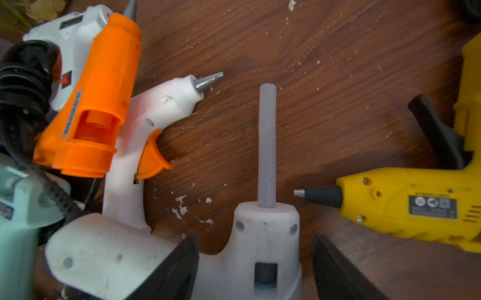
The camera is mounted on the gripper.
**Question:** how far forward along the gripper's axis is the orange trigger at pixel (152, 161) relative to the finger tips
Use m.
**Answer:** Roughly 0.061 meters.

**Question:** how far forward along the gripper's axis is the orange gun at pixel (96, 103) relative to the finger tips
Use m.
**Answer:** Roughly 0.044 meters.

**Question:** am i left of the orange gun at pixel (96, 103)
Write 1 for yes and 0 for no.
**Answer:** 0

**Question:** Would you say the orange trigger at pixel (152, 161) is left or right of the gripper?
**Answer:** My answer: left.

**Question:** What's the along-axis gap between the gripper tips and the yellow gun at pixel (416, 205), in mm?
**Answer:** About 6 millimeters along the axis.

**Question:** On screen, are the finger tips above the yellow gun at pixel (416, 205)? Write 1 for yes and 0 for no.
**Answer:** 0.

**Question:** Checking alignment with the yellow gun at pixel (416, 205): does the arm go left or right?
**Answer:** That's right.

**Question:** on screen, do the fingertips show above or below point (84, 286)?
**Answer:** In the image, the fingertips are above point (84, 286).

